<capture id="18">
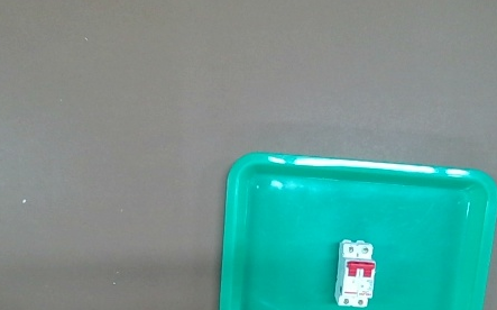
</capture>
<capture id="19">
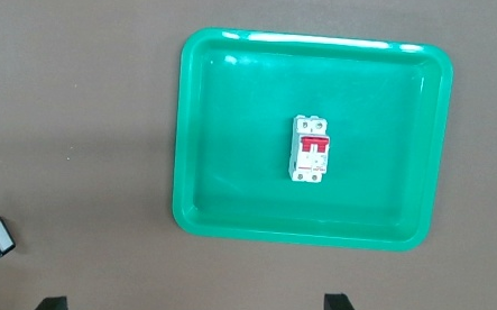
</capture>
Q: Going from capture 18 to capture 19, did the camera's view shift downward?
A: Yes
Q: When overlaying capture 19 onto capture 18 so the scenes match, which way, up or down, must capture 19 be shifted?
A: Down
